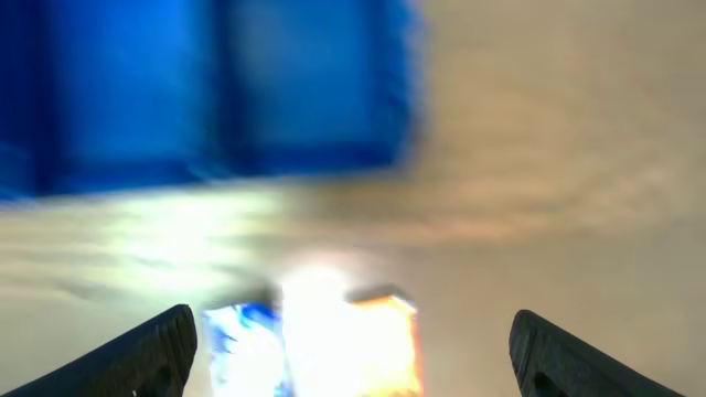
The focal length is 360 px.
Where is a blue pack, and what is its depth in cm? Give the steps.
Pixel: (245, 344)
Opposite edges: (209, 357), (284, 347)
Span in pixels = √((284 − 209)² + (357 − 347)²) = 76 px
Actual span ≈ 4.8 cm
Distance from the camera = focal length × actual span / span in pixels = 360 × 4.8 / 76 = 22.7 cm
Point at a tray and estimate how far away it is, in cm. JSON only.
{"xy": [221, 99], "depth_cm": 23.0}
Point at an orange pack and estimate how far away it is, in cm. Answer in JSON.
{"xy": [380, 342], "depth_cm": 24.6}
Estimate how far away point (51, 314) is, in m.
0.22
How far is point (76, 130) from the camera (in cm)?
21.6
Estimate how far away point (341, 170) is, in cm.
24.3
